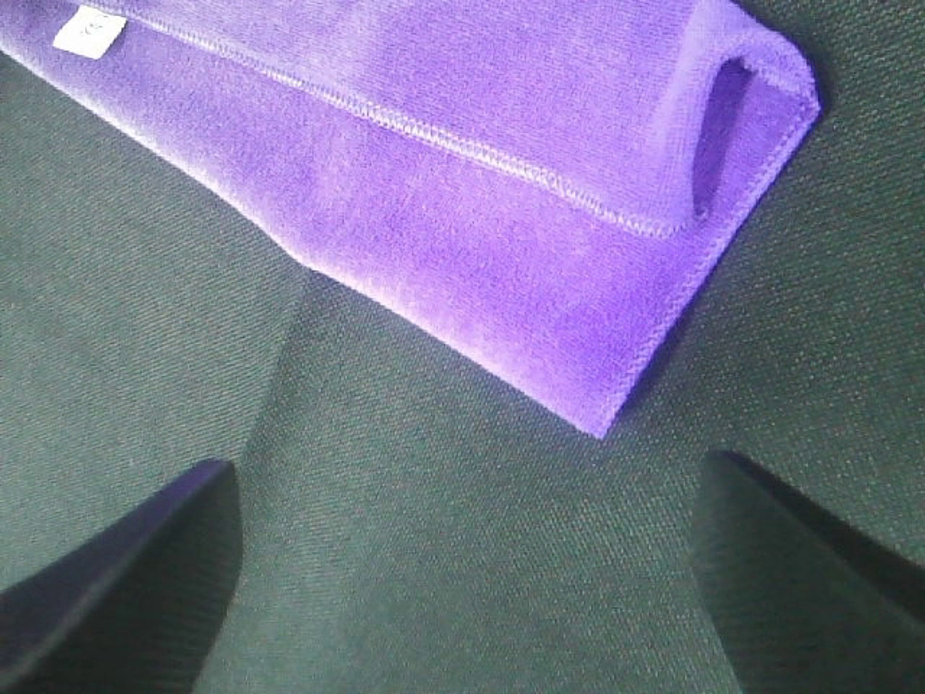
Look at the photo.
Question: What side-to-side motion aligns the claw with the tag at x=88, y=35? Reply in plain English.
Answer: Around 14.1 cm to the left.

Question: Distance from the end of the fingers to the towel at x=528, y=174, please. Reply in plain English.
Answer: roughly 13.2 cm

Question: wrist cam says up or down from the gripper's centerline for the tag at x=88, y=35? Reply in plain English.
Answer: Up.

